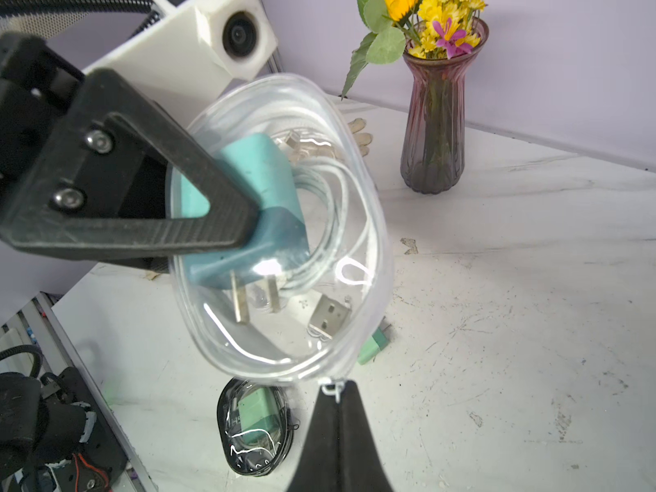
In three-dimensional space, how far apart are the spot at x=209, y=215 and the light blue charger at x=274, y=182? (in centimetres) Digits only. Answer: 2.4
How do the spot at x=454, y=246 and the light blue charger at x=274, y=182 compare, which is closer to the camera? Answer: light blue charger at x=274, y=182
hey which is further back, the spot at x=209, y=215 or the spot at x=179, y=351 Answer: spot at x=179, y=351
